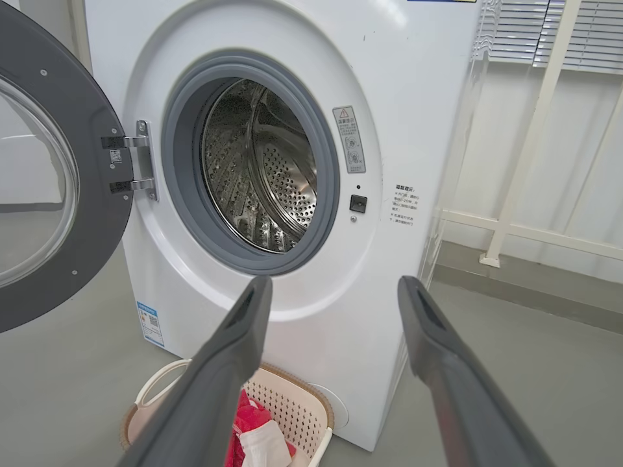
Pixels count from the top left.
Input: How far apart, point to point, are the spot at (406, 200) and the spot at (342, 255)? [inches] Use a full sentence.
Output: A string stretched from the spot at (406, 200) to the spot at (342, 255) would measure 5.1 inches.
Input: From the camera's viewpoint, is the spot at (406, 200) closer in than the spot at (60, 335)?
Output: Yes
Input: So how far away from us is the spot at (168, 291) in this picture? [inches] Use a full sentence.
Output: From the viewpoint of this photo, the spot at (168, 291) is 25.5 inches away.
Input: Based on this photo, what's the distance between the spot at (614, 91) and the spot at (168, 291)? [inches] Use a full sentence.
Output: The vector from the spot at (614, 91) to the spot at (168, 291) has a length of 51.6 inches.
